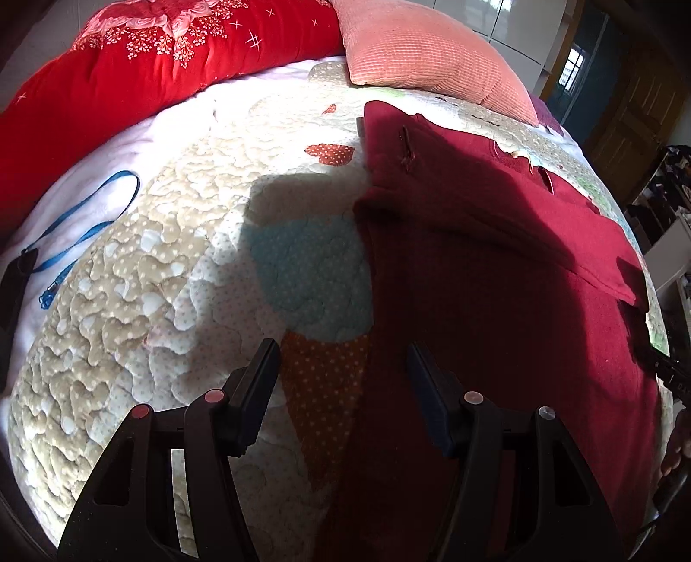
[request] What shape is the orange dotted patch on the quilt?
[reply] Roughly a triangle, pointing downward.
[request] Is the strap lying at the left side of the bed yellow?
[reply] No, the strap at the left side of the bed is blue.
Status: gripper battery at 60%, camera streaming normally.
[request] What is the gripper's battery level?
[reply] 60%
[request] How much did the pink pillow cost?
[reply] I can't tell the pillow's price from the photo.
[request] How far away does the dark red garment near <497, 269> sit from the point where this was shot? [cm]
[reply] 16.2 cm
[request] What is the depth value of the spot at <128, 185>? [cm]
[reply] 18.5 cm
